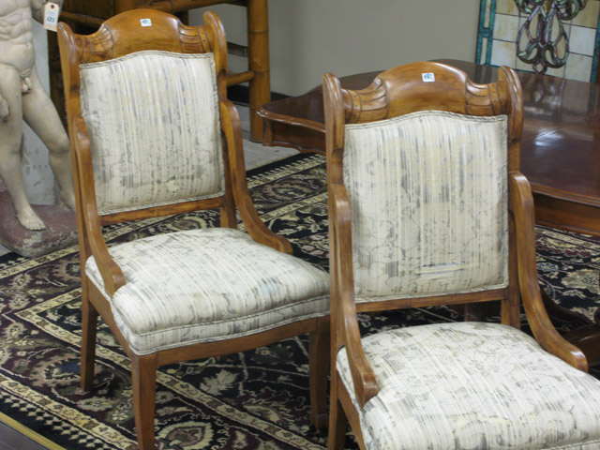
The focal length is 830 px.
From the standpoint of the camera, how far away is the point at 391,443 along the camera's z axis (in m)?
1.58

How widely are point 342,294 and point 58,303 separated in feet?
5.36

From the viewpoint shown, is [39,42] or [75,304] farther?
[39,42]

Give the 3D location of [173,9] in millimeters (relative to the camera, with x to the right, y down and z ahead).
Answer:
(-690, -1178, 4531)

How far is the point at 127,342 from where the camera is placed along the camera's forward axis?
6.81ft

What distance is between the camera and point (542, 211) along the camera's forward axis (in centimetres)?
206

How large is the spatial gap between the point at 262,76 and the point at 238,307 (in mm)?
3220

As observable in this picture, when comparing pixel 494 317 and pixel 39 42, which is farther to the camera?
pixel 39 42

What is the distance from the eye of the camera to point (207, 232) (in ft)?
7.98

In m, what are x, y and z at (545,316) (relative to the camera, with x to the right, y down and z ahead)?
(0.57, 0.21, 1.92)

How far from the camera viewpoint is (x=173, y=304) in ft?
6.68

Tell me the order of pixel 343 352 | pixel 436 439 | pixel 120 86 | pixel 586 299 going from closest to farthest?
pixel 436 439 → pixel 343 352 → pixel 120 86 → pixel 586 299

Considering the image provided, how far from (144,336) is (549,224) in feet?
3.40

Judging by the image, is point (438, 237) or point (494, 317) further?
point (494, 317)

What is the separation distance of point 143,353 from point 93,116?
68 centimetres

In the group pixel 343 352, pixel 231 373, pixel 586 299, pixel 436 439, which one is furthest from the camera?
pixel 586 299

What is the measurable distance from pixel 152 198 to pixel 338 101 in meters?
0.78

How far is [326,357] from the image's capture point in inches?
89.6

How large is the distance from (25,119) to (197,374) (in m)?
1.57

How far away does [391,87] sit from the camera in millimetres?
1892

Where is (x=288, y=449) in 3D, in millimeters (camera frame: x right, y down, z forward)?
(-32, 623, 2295)

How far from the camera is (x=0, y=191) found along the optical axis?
12.0ft

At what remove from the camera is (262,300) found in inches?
82.8
